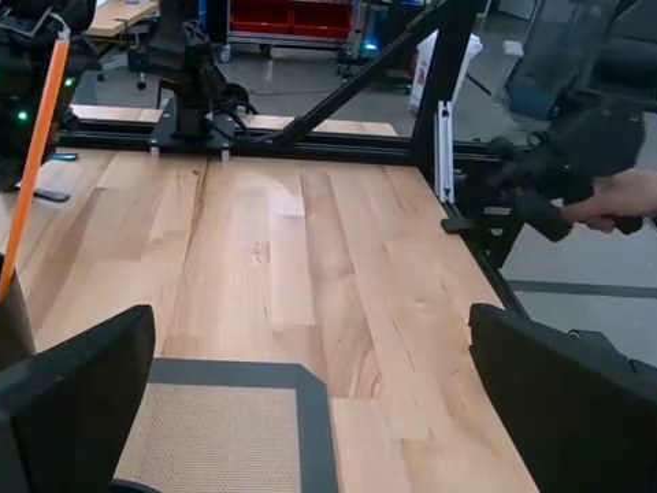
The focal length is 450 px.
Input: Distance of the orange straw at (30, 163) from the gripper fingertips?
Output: Estimated at 186mm.
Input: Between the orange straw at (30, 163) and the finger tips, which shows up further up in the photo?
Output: In the photo, the orange straw at (30, 163) appears further up.
